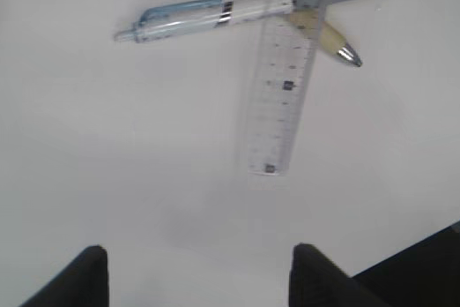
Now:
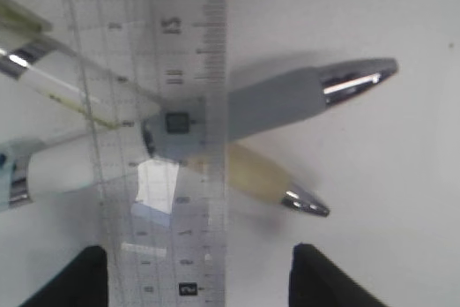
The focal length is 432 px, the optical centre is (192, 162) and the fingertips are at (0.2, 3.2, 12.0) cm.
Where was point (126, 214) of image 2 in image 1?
[271, 34]
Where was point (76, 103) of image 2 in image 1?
out of view
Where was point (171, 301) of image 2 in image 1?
[277, 92]
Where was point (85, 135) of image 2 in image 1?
out of view
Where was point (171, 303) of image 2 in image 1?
[276, 94]
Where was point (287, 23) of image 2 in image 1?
out of view
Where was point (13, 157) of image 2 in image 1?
[223, 1]
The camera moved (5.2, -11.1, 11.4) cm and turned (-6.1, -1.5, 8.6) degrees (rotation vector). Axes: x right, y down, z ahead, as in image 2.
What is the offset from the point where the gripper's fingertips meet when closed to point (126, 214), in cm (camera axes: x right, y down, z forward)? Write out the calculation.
Match in image 1: (271, 34)
Lens distortion: small
Without the rotation = (271, 34) rotated by (6.1, 1.5, -8.6) degrees = (262, -30)
Parallax in y = -30 - 214 = -244 px
Pixels from centre = -30 - 162 = -192 px
Depth = (focal length * move down - pixels from centre * move ahead) / parallax = (432 * (-11.1) - (-192) * 11.4) / (-244) = (-4795.2 - (-2188.8)) / (-244) = -2606.4 / (-244) = 10.7 cm
Right of the camera = (x - centre x) * depth / focal length = (126 - 192) * 10.7 / 432 = -1.6 cm
Down from the camera = (y - centre y) * depth / focal length = (214 - 162) * 10.7 / 432 = 1.3 cm
Offset = (right, down, depth) - fingertips = (-1.6, 1.3, 10.7) - (0.2, 3.2, 12.0) = (-1.8, -1.9, -1.3) cm
Between the fingers? no
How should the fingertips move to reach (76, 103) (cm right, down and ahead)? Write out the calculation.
Match in image 1: out of view, so can't triangulate
Depth ≈ 10.8 cm
Right of the camera = (x - centre x) * depth / focal length = (76 - 192) * 10.8 / 432 = -2.9 cm
Down from the camera = (y - centre y) * depth / focal length = (103 - 162) * 10.8 / 432 = -1.5 cm
Offset = (right, down, depth) - fingertips = (-2.9, -1.5, 10.8) - (0.2, 3.2, 12.0) = (-3.1, -4.7, -1.2) cm
Between the fingers? no
